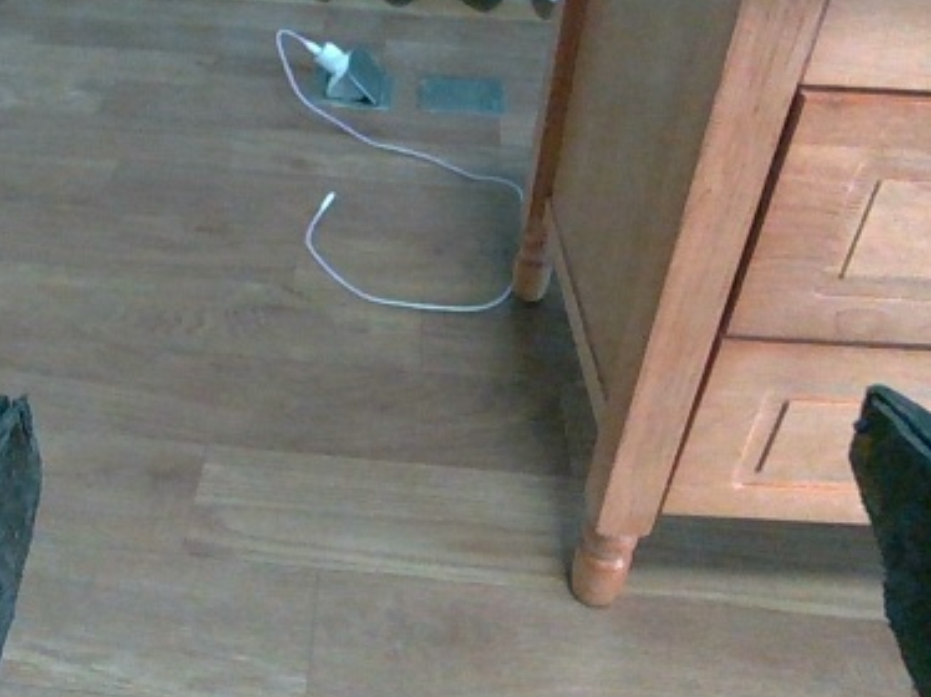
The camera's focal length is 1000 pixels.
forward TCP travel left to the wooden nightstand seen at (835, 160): 356 mm.
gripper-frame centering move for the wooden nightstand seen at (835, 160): Right 235 mm; down 137 mm.
